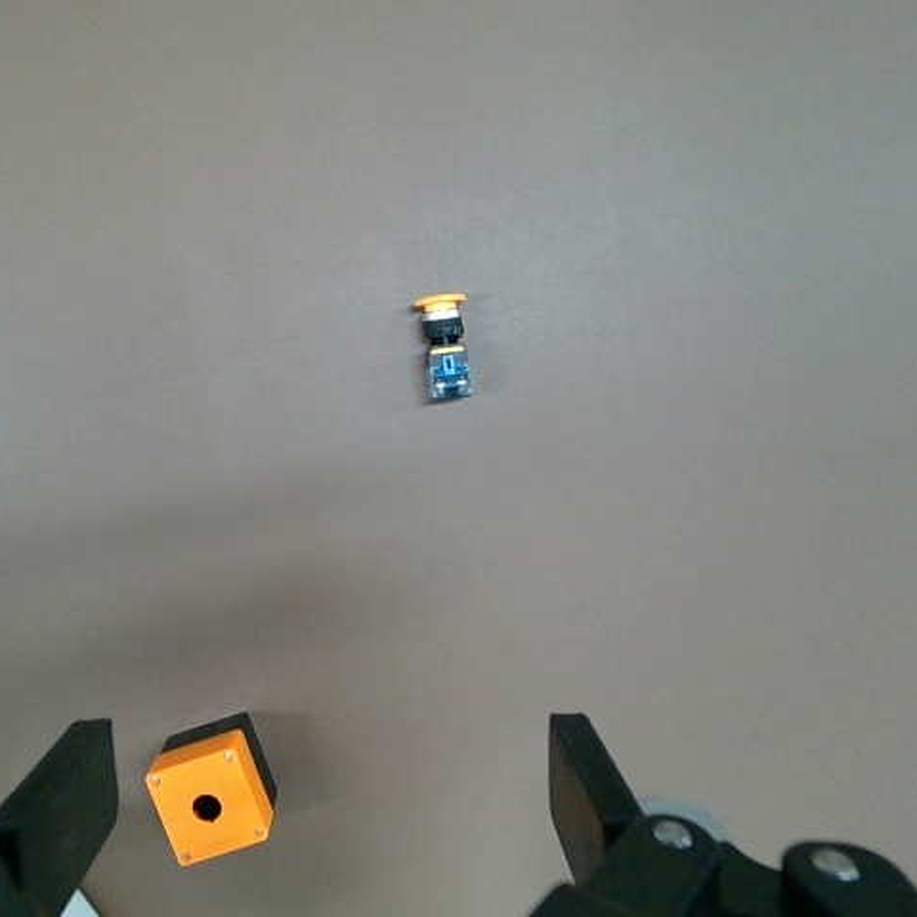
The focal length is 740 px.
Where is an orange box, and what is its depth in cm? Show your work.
Location: (213, 788)
Opposite edges: (193, 731), (232, 850)
Size in pixels = sqrt((232 - 193)^2 + (850 - 731)^2) = 125 px
Actual size: about 9.4 cm
Depth = focal length * actual size / size in pixels = 740 * 9.4 / 125 = 55.6 cm
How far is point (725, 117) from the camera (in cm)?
55.6
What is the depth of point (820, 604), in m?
0.599
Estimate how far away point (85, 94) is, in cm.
55.1
